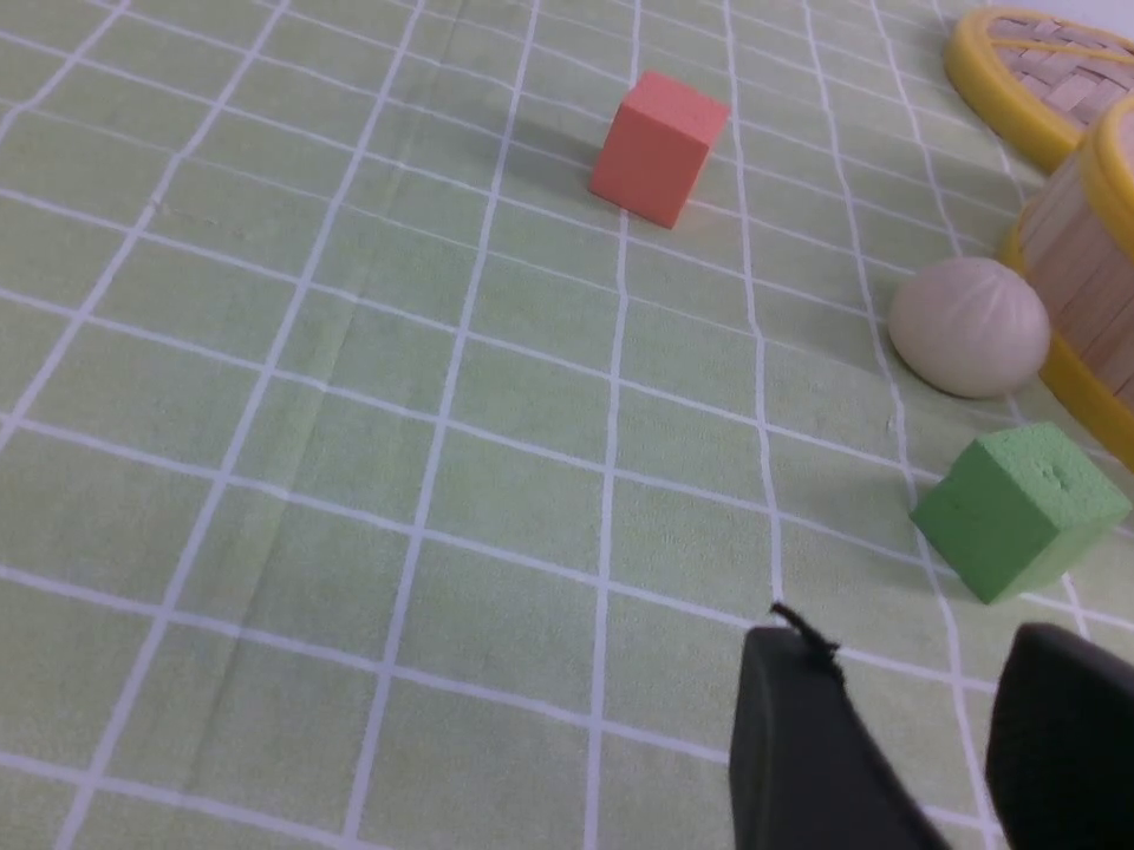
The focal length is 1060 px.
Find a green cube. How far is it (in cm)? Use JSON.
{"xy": [1022, 509], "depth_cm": 29.8}
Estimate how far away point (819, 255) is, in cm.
42.6
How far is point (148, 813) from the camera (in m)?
0.206
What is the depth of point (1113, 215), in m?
0.380
